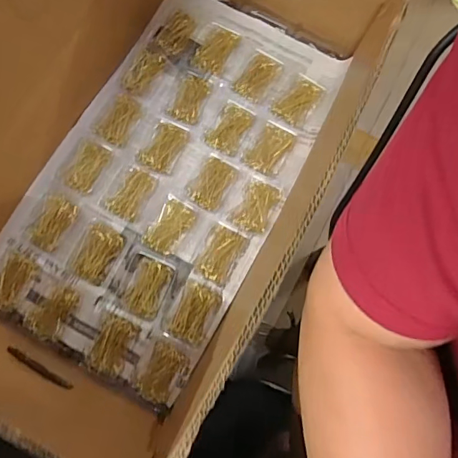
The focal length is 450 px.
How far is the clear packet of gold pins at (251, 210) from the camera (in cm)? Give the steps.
Endpoints: (267, 183), (242, 232)
Real size ≈ 7.5 cm
Size in the image = sqrt((267 - 242)^2 + (232 - 183)^2) = 55 px
Depth = focal length * real size / size in the image = 450 * 7.5 / 55 = 61.4 cm
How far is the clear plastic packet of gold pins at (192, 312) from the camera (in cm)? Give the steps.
Endpoints: (207, 284), (179, 341)
Real size ≈ 8.2 cm
Size in the image = sqrt((207 - 179)^2 + (341 - 284)^2) = 64 px
Depth = focal length * real size / size in the image = 450 * 8.2 / 64 = 57.7 cm
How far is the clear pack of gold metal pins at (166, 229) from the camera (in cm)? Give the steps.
Endpoints: (187, 204), (154, 251)
Real size ≈ 7.9 cm
Size in the image = sqrt((187 - 154)^2 + (251 - 204)^2) = 57 px
Depth = focal length * real size / size in the image = 450 * 7.9 / 57 = 62.4 cm
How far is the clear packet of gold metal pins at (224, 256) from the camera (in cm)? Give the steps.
Endpoints: (234, 230), (206, 280)
Real size ≈ 7.7 cm
Size in the image = sqrt((234 - 206)^2 + (280 - 230)^2) = 57 px
Depth = focal length * real size / size in the image = 450 * 7.7 / 57 = 60.8 cm
